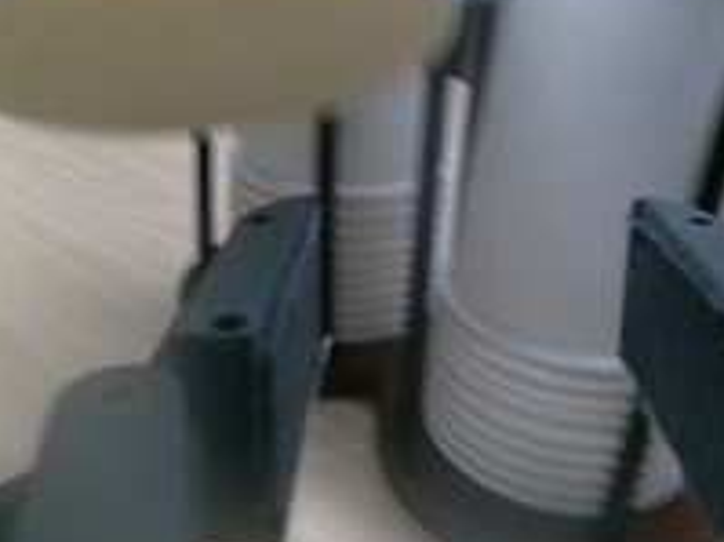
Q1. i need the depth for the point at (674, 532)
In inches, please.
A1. 7.6 inches

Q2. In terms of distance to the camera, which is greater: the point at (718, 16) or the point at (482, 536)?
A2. The point at (482, 536)

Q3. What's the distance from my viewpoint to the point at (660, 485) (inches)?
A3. 7.8 inches

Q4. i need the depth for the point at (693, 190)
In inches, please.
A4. 6.4 inches

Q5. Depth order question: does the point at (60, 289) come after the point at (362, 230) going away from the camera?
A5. Yep

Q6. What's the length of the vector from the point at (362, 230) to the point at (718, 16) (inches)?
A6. 4.8 inches

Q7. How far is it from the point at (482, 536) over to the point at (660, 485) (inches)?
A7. 1.9 inches

